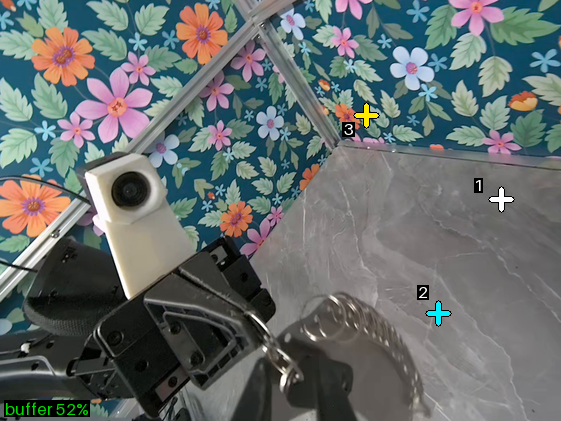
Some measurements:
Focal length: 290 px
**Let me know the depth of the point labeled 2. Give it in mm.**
432 mm

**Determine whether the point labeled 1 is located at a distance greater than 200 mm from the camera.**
yes

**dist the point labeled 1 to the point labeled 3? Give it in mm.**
373 mm

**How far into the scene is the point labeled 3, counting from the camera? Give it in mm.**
741 mm

